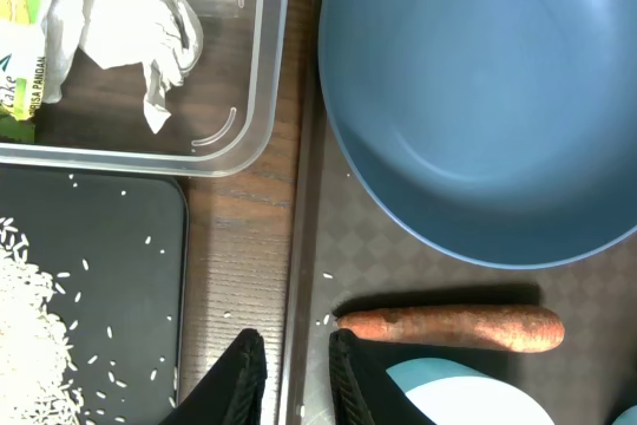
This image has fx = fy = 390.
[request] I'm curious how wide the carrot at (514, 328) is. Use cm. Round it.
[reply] 2 cm
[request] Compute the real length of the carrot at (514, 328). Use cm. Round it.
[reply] Around 12 cm long.
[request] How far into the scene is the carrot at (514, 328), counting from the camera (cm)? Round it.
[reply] I'd estimate 21 cm.
